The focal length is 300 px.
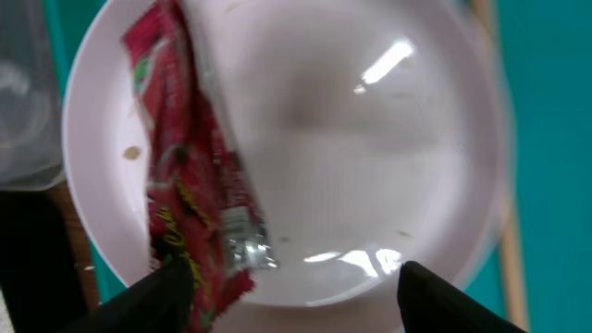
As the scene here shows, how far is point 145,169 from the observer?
0.512ft

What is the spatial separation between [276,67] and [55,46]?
0.331 ft

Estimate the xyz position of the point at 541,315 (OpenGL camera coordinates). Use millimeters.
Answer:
(131, -79, -159)

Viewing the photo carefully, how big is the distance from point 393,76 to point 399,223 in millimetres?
71

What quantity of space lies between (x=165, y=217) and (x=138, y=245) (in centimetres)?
6.3

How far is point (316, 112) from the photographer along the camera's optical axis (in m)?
0.142

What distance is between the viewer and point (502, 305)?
15.7 cm

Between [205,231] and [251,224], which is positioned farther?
[251,224]

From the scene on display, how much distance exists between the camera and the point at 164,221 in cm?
11.6

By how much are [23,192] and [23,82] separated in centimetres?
6.2

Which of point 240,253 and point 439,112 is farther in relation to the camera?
point 240,253

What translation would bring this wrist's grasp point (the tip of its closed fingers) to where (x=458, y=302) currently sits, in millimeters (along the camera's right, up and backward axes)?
(34, 6, 34)

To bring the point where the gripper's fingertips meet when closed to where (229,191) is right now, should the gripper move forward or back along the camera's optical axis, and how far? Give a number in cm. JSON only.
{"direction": "forward", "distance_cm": 4.9}

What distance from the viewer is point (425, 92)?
128mm

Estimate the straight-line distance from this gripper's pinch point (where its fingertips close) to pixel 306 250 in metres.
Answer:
0.066

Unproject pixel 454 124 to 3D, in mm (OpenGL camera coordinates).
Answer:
(67, 18, -127)

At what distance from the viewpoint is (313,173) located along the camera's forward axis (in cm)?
14.9

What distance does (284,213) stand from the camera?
156mm

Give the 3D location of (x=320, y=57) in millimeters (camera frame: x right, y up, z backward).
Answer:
(11, 49, -135)

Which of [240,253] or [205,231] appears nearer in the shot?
[205,231]

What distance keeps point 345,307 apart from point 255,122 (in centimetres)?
10.8

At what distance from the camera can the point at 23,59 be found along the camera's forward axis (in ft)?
0.441

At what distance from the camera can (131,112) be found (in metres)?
0.146

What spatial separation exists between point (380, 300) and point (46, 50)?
0.201 metres

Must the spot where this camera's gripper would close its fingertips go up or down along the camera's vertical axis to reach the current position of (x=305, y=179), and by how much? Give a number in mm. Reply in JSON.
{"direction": "up", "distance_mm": 28}
